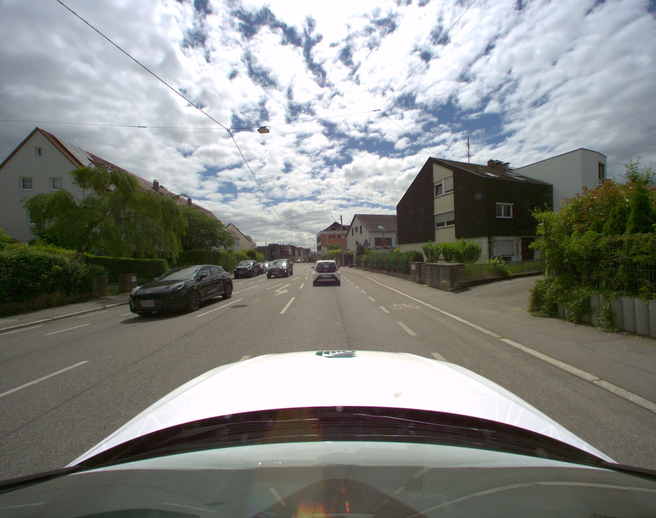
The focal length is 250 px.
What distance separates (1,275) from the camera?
7.98 meters

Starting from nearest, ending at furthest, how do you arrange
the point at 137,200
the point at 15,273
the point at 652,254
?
1. the point at 652,254
2. the point at 15,273
3. the point at 137,200

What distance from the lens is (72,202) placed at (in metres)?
12.7

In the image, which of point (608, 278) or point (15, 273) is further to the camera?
point (15, 273)

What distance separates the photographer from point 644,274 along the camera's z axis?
13.8 ft

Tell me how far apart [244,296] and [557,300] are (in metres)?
10.5

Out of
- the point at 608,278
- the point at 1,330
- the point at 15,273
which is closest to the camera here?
the point at 608,278

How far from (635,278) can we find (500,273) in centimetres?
908

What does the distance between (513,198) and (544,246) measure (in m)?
15.9

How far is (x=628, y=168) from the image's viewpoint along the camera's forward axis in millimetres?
7609

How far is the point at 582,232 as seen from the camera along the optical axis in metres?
4.91

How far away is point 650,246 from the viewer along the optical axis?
159 inches

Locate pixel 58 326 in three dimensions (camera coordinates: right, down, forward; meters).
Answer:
(-7.87, 1.94, 7.03)

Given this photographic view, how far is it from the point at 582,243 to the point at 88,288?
17.2m

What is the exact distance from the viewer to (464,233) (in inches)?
764

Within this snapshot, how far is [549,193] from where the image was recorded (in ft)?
66.7

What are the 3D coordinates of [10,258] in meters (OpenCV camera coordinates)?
(-10.75, 0.02, 8.20)

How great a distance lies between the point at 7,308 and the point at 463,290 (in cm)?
1656

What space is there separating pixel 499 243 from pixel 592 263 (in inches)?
586

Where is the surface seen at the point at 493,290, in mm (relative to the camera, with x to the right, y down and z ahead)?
(6325, 1278, 9621)

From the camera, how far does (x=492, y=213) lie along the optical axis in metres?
17.8

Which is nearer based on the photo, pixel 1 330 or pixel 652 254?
pixel 652 254

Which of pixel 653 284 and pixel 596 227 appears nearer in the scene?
pixel 653 284
